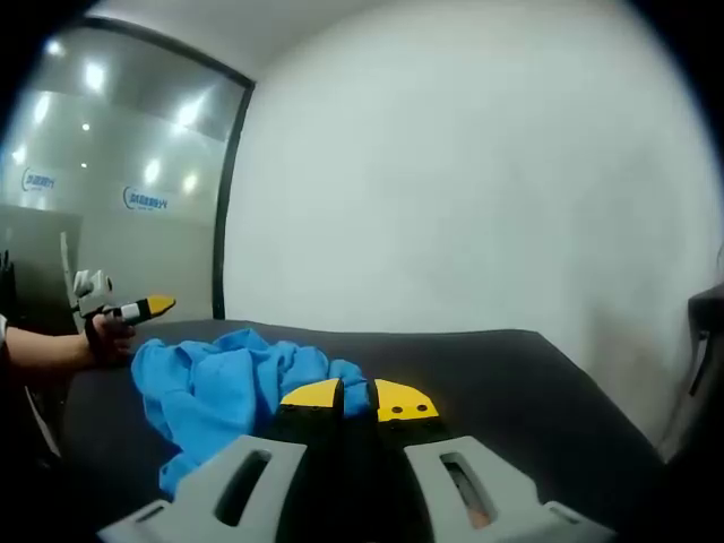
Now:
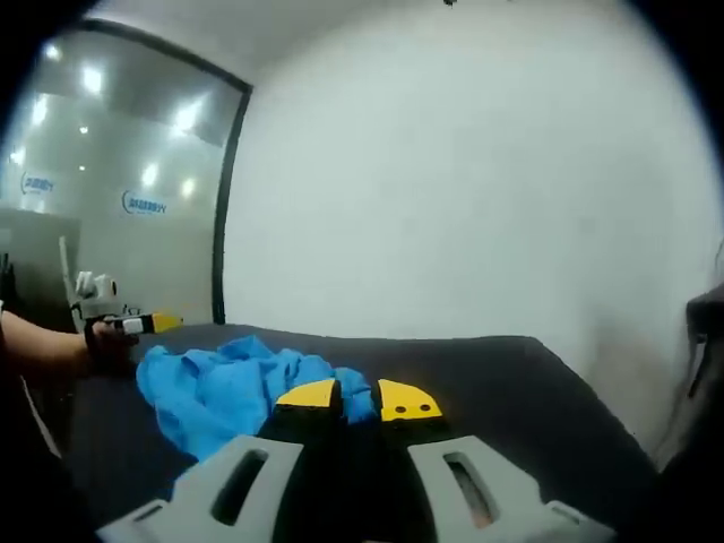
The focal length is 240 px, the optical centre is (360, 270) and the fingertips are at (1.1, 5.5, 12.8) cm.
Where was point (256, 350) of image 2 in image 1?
[252, 342]
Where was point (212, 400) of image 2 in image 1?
[201, 389]
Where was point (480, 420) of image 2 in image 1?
[479, 418]
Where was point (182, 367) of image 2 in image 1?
[175, 357]
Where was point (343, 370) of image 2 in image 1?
[339, 362]
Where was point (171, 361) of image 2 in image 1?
[165, 352]
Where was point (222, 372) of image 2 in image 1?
[211, 362]
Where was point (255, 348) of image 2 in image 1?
[251, 341]
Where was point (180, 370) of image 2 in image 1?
[173, 360]
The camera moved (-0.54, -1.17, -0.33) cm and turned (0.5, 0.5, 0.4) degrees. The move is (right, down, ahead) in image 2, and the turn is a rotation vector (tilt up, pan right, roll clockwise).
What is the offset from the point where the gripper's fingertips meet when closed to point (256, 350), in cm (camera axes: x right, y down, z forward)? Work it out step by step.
Same point in image 1: (252, 342)
Lens distortion: too large to triangulate
Depth by eye ≈ 27.4 cm
Right of the camera ≈ -13.3 cm
Down from the camera ≈ 10.2 cm
From the fingertips = (right, down, depth) - fingertips = (-13.3, 10.2, 27.4) - (1.1, 5.5, 12.8) = (-14.4, 4.7, 14.6) cm
Is that point where the fingertips would close? no
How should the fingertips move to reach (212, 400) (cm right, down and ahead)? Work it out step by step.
Same point in image 1: (201, 389)
Lens distortion: large, but it has little effect on this depth
Corrected for the turn = (201, 389) rotated by (-0.5, -0.5, -0.4) degrees = (198, 393)
Disparity in x = 198 - 212 = -14 px
Pixels from centre = 198 - 360 = -162 px
Depth = (focal length · move right - pixels from centre · move ahead) / disparity = (240 · (-0.54) - (-162) · (-0.33)) / (-14) = (-129.6 - 53.46) / (-14) = -183.06 / (-14) = 13.1 cm
Right of the camera ≈ -10.7 cm
Down from the camera ≈ 9.5 cm
From the fingertips = (right, down, depth) - fingertips = (-10.7, 9.5, 13.1) - (1.1, 5.5, 12.8) = (-11.8, 4.0, 0.3) cm
Is that point where the fingertips would close? no
